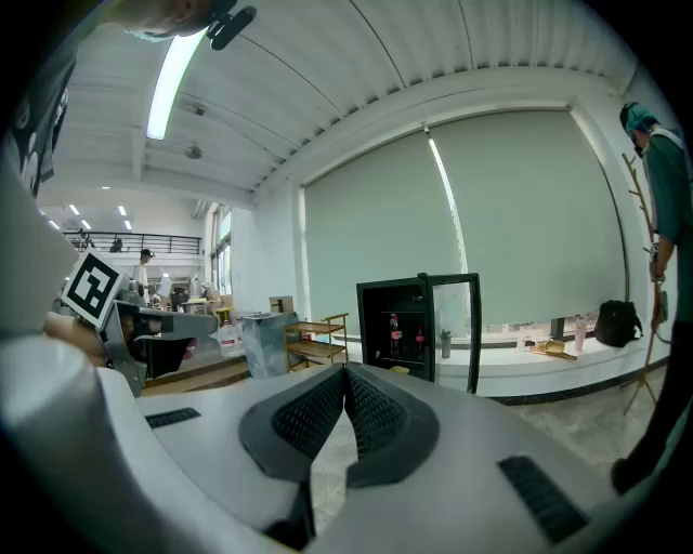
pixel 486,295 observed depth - 3.5 feet
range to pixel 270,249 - 7.6 feet
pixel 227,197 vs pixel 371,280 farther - Pixel 227,197
